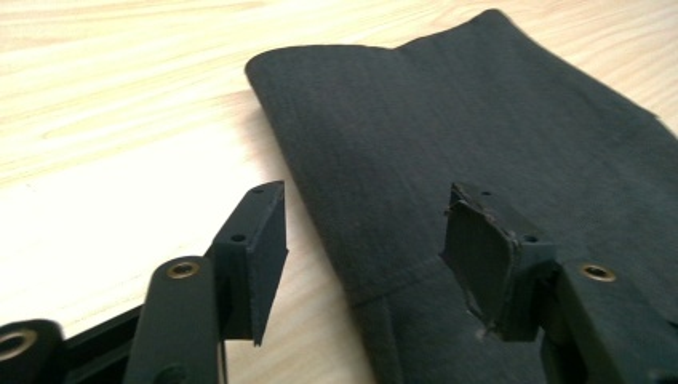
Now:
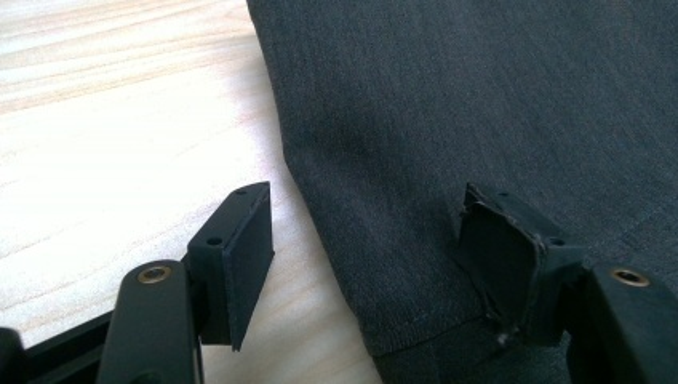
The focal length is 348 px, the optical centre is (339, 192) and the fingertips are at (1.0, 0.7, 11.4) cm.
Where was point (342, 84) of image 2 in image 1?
[316, 114]
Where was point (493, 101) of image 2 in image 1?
[430, 124]
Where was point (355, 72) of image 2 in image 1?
[324, 106]
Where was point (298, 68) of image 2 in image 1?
[284, 108]
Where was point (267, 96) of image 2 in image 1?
[266, 140]
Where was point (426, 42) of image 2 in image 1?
[373, 89]
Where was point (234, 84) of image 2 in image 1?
[240, 132]
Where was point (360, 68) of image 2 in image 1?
[327, 103]
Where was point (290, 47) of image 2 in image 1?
[277, 96]
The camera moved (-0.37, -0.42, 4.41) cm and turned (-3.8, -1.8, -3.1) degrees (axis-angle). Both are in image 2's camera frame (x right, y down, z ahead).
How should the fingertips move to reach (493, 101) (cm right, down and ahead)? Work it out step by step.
Same point in image 1: (430, 124)
Lens distortion: small
With the camera's turn undone = (430, 124) rotated by (3.8, 1.8, 3.1) degrees = (448, 104)
Parallax in x = 448 - 493 = -45 px
Pixels from centre = 448 - 339 = 109 px
Depth = (focal length · move right - pixels from centre · move ahead) / parallax = (348 · (-0.37) - 109 · 4.41) / (-45) = (-128.76 - 480.69) / (-45) = -609.45 / (-45) = 13.5 cm
Right of the camera = (x - centre x) · depth / focal length = (493 - 339) · 13.5 / 348 = 6.0 cm
Down from the camera = (y - centre y) · depth / focal length = (101 - 192) · 13.5 / 348 = -3.5 cm
From the fingertips = (right, down, depth) - fingertips = (6.0, -3.5, 13.5) - (1.0, 0.7, 11.4) = (5.0, -4.2, 2.1) cm
Between the fingers? no
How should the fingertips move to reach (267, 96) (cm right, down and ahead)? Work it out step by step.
Same point in image 1: (266, 140)
Lens distortion: small
With the camera's turn undone = (266, 140) rotated by (3.8, 1.8, 3.1) degrees = (280, 113)
Parallax in y = 113 - 96 = 17 px
Pixels from centre = 113 - 192 = -79 px
Depth = (focal length · move down - pixels from centre · move ahead) / parallax = (348 · (-0.42) - (-79) · 4.41) / 17 = (-146.16 - (-348.39)) / 17 = 202.23 / 17 = 11.9 cm
Right of the camera = (x - centre x) · depth / focal length = (267 - 339) · 11.9 / 348 = -2.5 cm
Down from the camera = (y - centre y) · depth / focal length = (96 - 192) · 11.9 / 348 = -3.3 cm
From the fingertips = (right, down, depth) - fingertips = (-2.5, -3.3, 11.9) - (1.0, 0.7, 11.4) = (-3.5, -4.0, 0.5) cm
Between the fingers? no
